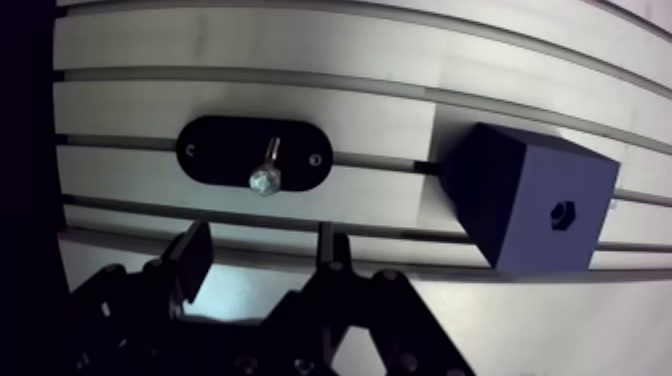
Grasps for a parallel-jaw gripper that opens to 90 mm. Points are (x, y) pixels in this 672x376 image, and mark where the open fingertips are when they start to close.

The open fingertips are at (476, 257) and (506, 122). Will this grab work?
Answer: Yes

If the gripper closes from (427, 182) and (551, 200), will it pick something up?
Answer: No

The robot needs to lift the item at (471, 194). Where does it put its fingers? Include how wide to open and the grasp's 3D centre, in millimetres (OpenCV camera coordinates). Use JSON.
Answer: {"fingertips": [[475, 255], [515, 123]], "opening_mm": 87, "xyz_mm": [100, -4, 218]}

